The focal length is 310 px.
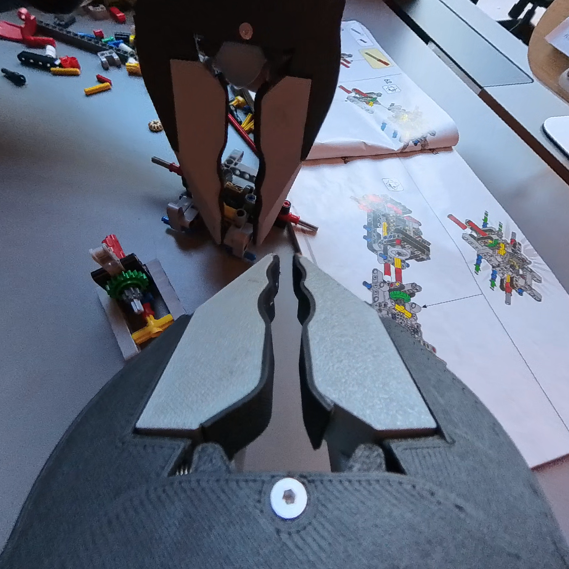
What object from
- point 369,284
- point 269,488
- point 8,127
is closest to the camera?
point 269,488

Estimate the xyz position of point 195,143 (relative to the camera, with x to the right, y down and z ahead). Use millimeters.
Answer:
(-47, -74, 162)

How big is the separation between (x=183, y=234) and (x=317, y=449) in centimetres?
16.6

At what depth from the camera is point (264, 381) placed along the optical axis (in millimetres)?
74

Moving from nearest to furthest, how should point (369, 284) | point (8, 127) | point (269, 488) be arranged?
point (269, 488)
point (369, 284)
point (8, 127)

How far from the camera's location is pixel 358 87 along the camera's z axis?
33.5cm

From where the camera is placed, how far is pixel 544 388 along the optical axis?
195 mm

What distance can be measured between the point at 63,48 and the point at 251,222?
29.7 cm

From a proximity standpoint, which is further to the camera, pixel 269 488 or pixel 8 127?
pixel 8 127

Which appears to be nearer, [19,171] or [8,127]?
[19,171]

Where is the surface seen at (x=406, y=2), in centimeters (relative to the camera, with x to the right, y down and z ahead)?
(19.3, -44.6, 48.9)

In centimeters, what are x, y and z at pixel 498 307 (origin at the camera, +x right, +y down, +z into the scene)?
(15.6, 1.7, 22.2)

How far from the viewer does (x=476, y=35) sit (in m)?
0.463

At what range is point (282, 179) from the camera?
0.592ft

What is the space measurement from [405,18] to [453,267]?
1.524 ft

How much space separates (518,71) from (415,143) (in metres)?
0.284

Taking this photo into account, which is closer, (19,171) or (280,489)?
(280,489)

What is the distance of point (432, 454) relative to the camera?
0.195 ft

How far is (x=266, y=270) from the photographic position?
119mm

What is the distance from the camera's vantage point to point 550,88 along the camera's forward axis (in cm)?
29.0

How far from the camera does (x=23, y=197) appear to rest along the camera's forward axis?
0.733ft

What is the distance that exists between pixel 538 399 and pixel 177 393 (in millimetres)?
226

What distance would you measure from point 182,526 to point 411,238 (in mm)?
240
